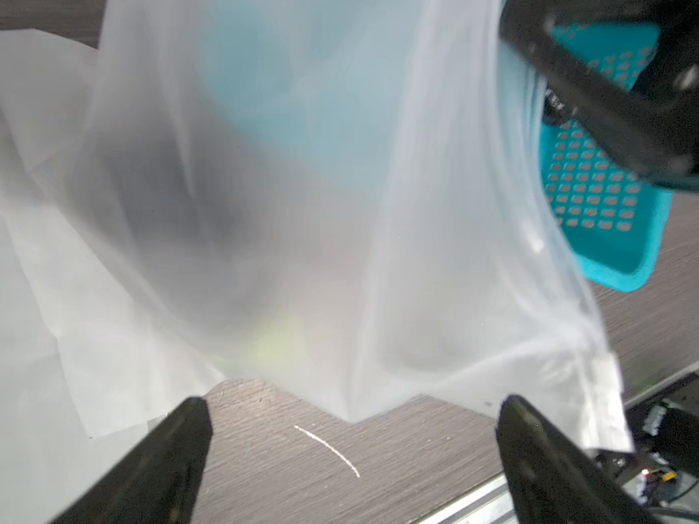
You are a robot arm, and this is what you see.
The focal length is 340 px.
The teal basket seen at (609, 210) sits 314 millimetres from the gripper's fingertips.
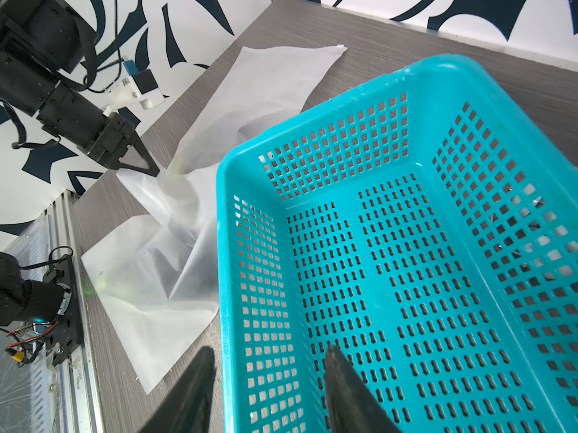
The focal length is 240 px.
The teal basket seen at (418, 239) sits 233 millimetres from the gripper's fingertips.
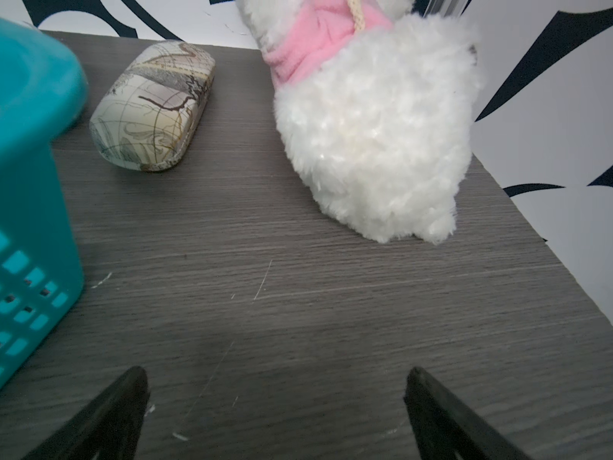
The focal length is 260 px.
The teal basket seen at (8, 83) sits 134 millimetres from the gripper's fingertips.
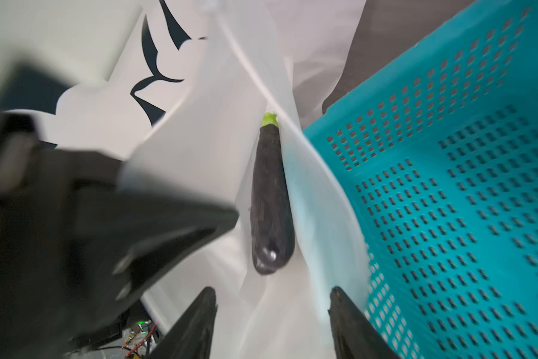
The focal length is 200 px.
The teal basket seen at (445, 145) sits 245 millimetres from the gripper's fingertips.
